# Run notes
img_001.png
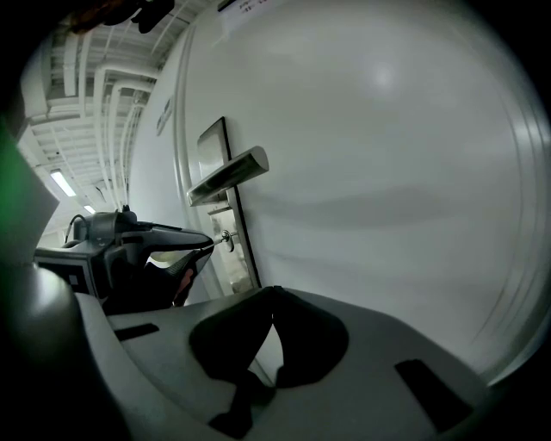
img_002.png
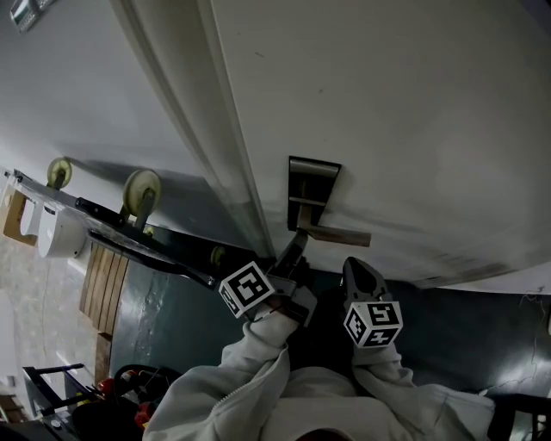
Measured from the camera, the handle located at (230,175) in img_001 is 4.2 in away.
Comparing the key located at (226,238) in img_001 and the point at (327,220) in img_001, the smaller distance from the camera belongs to the point at (327,220) in img_001.
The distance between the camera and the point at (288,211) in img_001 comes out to 6.1 in.
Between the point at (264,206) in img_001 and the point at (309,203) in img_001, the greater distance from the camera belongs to the point at (264,206) in img_001.
